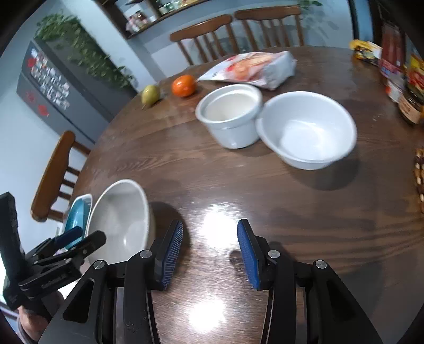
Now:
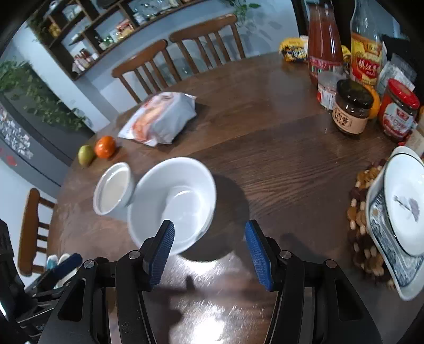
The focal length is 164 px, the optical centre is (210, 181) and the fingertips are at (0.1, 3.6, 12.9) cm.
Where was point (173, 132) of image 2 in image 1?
[279, 81]
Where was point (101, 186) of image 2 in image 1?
[204, 103]
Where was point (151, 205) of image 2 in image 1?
[275, 127]
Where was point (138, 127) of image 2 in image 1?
[240, 68]
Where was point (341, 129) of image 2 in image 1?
[404, 116]
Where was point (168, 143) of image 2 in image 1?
[272, 88]
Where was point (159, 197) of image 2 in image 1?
[281, 124]
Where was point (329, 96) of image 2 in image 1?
[397, 91]
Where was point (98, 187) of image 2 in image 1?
[202, 103]
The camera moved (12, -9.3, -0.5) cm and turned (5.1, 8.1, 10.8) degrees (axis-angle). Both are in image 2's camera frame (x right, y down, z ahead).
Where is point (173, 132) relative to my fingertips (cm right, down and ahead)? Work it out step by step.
Same point in image 1: (279, 81)
Lens distortion: too large to triangulate
Depth by eye ≈ 27.5 cm
Right of the camera ≈ -6.5 cm
Down from the camera ≈ -8.6 cm
Offset = (right, down, depth) - fingertips = (-6.5, -8.6, 27.5) - (0.1, 3.6, 12.9) = (-6.6, -12.2, 14.6) cm
Between the fingers? no
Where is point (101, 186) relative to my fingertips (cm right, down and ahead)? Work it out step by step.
Same point in image 1: (204, 103)
Lens distortion: too large to triangulate
Depth by eye ≈ 22.2 cm
Right of the camera ≈ -17.7 cm
Down from the camera ≈ 0.8 cm
Offset = (right, down, depth) - fingertips = (-17.7, 0.8, 22.2) - (0.1, 3.6, 12.9) = (-17.8, -2.8, 9.3) cm
Between the fingers? no
